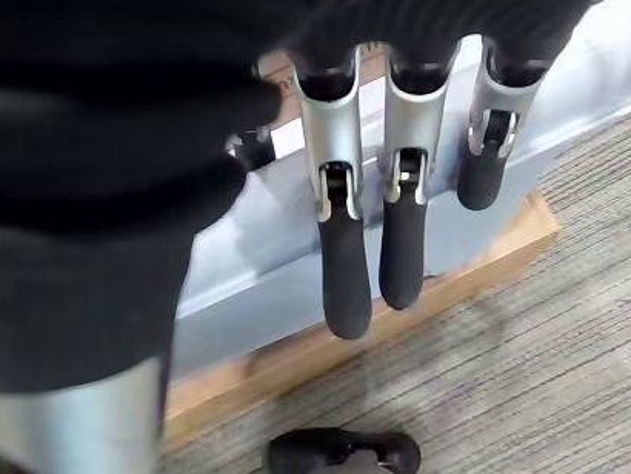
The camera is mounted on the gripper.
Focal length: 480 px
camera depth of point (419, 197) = 5in
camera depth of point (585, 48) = 6in
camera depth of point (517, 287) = 22in
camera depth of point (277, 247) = 6in
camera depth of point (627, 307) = 21in
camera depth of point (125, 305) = 3in
